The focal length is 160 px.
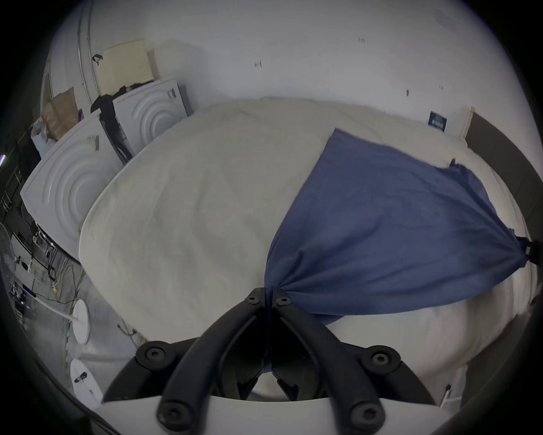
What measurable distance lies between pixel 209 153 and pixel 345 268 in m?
0.40

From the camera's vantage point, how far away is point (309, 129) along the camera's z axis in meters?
0.42

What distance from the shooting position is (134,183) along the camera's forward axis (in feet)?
1.22

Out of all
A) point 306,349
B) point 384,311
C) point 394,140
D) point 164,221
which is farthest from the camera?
point 394,140

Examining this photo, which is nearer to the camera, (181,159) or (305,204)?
(305,204)

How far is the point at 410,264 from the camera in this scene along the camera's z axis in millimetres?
162

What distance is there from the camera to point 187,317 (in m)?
0.16

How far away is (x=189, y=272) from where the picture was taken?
0.20 metres

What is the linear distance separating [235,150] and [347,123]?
16.00 inches

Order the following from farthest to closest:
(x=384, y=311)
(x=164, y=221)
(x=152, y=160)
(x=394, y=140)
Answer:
(x=152, y=160), (x=394, y=140), (x=164, y=221), (x=384, y=311)

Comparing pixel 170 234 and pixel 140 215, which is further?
pixel 140 215

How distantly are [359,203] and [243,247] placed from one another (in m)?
0.19

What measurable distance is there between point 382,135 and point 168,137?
846 millimetres

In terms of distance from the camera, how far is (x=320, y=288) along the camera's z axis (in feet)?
0.51

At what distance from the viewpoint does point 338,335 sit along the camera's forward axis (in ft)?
0.45

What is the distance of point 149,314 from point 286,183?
1.004 feet

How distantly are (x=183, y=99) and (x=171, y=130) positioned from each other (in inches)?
26.69

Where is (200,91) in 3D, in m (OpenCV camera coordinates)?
(-0.550, -0.984, 0.920)

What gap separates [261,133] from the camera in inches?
16.64

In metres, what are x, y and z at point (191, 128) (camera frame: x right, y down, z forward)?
(-0.348, -0.390, 0.573)

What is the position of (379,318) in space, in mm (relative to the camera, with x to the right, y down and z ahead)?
(129, 119, 140)

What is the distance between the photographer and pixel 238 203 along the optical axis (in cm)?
26.3

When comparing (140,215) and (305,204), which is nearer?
(305,204)
